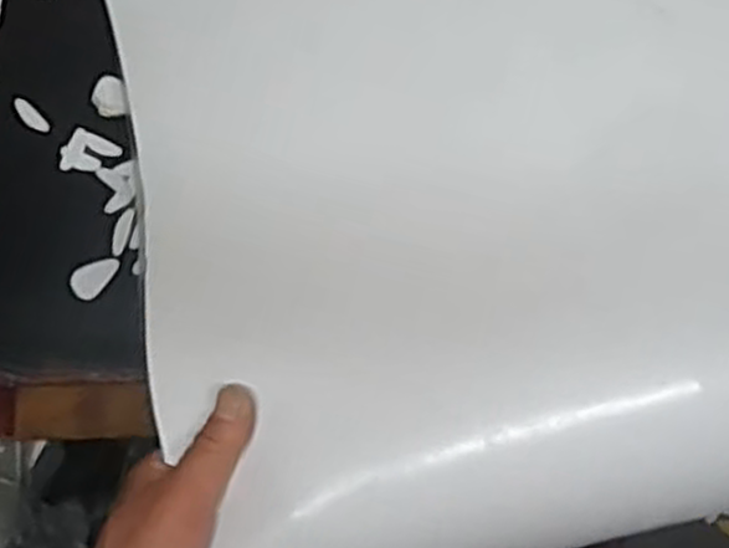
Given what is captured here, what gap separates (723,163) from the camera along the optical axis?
63.4 cm

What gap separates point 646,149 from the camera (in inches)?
25.46

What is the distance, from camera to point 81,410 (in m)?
0.590

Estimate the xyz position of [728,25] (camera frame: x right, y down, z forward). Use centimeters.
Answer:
(27.8, -18.9, 61.3)

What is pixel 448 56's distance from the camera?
2.098 feet

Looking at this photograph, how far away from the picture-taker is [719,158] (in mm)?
635

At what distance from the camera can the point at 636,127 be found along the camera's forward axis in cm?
64.7

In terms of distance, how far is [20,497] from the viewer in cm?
122.3

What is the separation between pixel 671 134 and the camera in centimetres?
64.3

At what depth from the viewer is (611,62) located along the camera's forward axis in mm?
638
